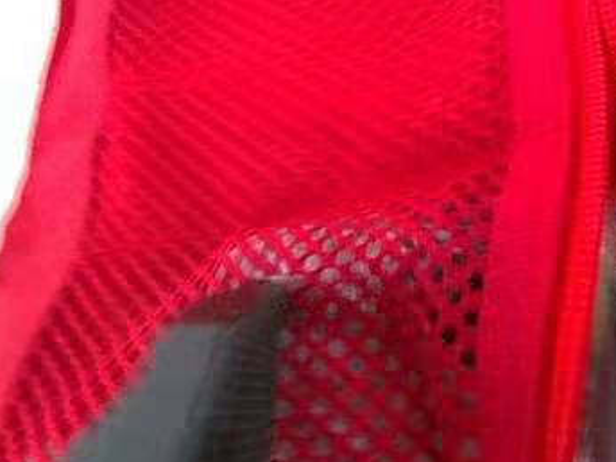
At what distance from the camera does pixel <425, 249> appear, in cm?
Answer:
9.9 cm
Which has the lower depth value, pixel <598, 22> or pixel <122, 65>?
Answer:
Pixel <598, 22>
Determine the distance from pixel <122, 65> to pixel <68, 385>. In cm, please.
Answer:
6.5 cm
